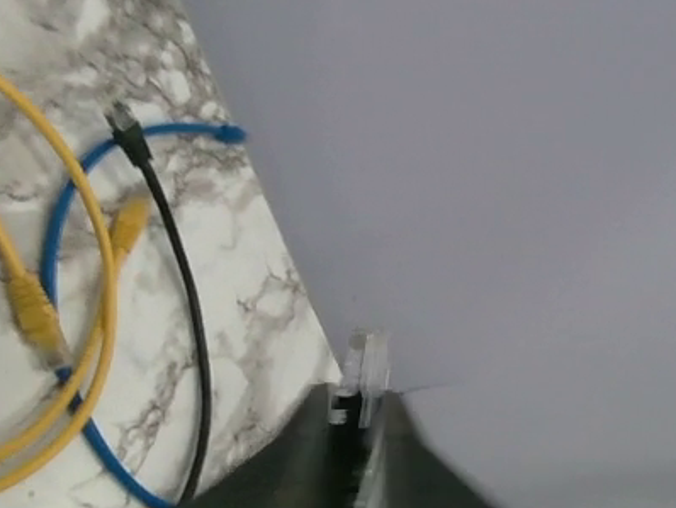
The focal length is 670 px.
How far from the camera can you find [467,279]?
0.55 meters

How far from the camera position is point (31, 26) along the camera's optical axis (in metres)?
0.34

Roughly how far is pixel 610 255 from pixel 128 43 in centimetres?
36.6

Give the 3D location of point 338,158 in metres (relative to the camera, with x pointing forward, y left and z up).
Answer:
(0.523, -0.002, 0.072)

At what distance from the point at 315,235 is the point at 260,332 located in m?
0.11

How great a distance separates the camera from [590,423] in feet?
1.92

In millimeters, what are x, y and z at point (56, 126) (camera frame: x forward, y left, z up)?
(346, 138, 62)

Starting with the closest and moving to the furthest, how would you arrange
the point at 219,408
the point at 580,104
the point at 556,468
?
the point at 219,408
the point at 580,104
the point at 556,468

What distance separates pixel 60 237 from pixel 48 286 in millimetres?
30

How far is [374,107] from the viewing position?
19.56 inches

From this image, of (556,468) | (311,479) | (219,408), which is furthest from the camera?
(556,468)

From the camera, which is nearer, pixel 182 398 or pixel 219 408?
pixel 182 398

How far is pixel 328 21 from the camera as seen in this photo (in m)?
0.48

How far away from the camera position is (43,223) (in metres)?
0.33

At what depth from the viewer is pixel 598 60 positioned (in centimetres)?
43.8

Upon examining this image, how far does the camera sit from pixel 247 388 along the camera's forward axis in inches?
17.92

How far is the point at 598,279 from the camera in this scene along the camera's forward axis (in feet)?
1.69

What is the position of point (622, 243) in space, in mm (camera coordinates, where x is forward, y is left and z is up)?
(494, -217, 8)

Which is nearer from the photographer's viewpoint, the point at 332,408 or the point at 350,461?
the point at 350,461

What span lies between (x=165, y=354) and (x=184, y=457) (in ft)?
0.20

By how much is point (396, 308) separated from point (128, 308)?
27.0cm

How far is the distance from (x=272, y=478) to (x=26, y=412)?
0.820ft

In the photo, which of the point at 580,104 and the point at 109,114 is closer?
the point at 109,114
